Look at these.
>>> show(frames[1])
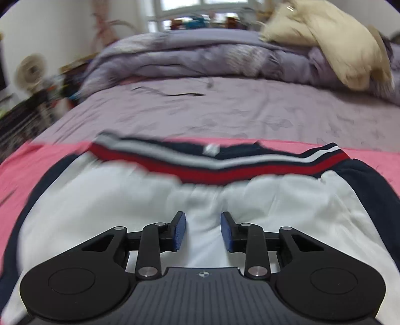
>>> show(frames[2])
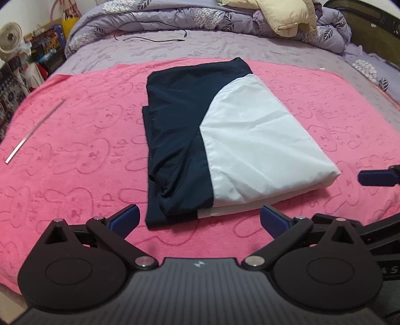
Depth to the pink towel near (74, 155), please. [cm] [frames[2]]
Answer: 26.5
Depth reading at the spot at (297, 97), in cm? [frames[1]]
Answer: 46.6
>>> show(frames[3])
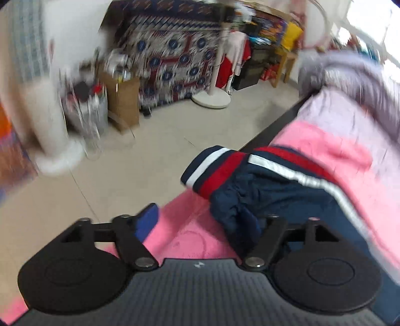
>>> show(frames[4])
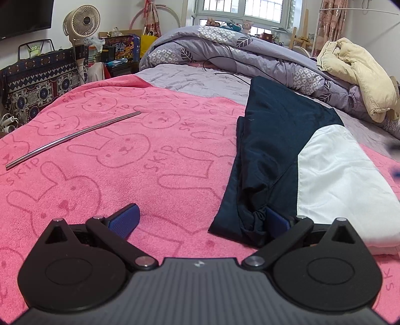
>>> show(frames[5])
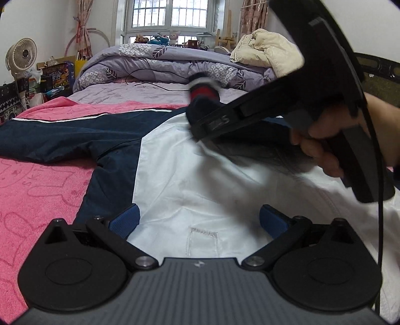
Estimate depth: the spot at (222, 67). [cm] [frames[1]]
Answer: 62.5
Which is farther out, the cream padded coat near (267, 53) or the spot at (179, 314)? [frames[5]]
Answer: cream padded coat near (267, 53)
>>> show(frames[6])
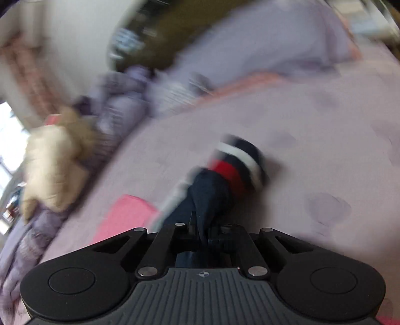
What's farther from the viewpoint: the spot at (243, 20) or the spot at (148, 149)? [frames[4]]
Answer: spot at (243, 20)
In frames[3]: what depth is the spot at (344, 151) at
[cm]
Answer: 24.4
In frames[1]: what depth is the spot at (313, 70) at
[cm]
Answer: 52.0
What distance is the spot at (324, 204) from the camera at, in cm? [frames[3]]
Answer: 15.6
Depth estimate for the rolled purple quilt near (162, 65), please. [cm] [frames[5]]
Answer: 89.4
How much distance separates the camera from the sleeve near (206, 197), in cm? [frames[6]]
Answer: 12.4
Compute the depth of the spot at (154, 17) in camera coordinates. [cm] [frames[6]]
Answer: 65.9
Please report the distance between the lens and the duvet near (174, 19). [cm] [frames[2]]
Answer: 76.5
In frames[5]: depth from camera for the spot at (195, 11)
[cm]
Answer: 245.3
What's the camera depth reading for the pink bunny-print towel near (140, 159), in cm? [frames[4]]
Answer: 19.8
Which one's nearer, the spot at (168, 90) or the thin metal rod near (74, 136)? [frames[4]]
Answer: thin metal rod near (74, 136)
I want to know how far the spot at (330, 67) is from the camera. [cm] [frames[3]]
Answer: 57.7
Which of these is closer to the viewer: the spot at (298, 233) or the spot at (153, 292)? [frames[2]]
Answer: spot at (153, 292)
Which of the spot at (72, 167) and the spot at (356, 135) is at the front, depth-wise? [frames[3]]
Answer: spot at (356, 135)
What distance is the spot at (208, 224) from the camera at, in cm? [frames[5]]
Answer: 12.7
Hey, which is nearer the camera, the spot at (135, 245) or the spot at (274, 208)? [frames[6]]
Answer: spot at (135, 245)
